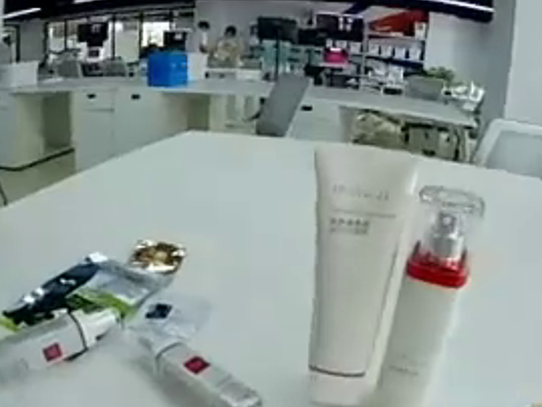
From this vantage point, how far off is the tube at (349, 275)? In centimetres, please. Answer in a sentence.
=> The range from the camera to the tube at (349, 275) is 25 cm.
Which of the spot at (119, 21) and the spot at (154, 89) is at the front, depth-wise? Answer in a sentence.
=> Out of the spot at (119, 21) and the spot at (154, 89), closest to the camera is the spot at (154, 89).
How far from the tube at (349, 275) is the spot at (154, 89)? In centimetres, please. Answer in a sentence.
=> The Euclidean distance from the spot at (154, 89) to the tube at (349, 275) measures 269 cm.
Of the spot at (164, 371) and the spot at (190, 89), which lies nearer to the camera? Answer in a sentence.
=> Of the two, the spot at (164, 371) and the spot at (190, 89), the one nearest the camera is the spot at (164, 371).
